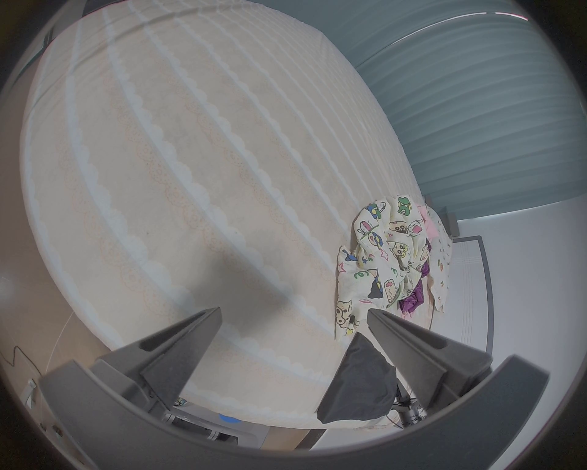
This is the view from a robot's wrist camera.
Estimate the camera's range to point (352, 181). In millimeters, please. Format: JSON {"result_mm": 319}
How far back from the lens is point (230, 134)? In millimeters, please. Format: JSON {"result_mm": 166}
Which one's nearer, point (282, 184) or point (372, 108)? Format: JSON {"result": "point (282, 184)"}
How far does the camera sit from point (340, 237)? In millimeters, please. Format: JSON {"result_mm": 264}
